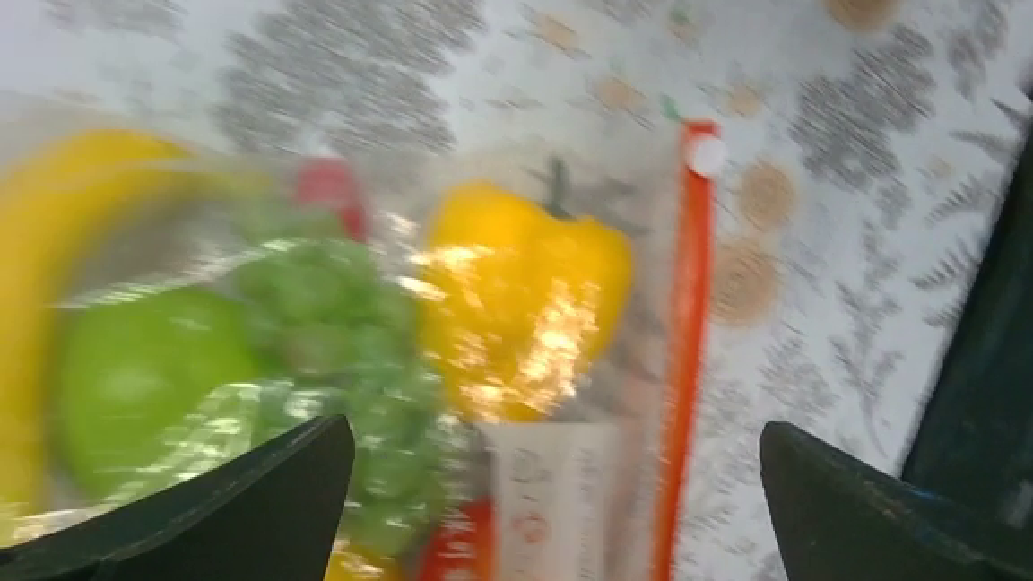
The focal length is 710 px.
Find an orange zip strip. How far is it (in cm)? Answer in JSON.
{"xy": [691, 273], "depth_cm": 31.1}
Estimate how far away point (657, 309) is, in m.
0.309
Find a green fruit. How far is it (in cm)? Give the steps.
Pixel: (156, 393)
Edge pixels: (58, 418), (253, 356)
Size in the image = sqrt((253 - 58)^2 + (418 - 356)^2) = 205 px
Physical size ≈ 5.8 cm
Distance from the camera = focal length * physical size / size in the image = 710 * 5.8 / 205 = 20.1 cm
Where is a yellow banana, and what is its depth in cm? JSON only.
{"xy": [65, 196], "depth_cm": 21.5}
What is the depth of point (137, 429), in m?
0.204
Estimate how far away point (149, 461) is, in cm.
20.5
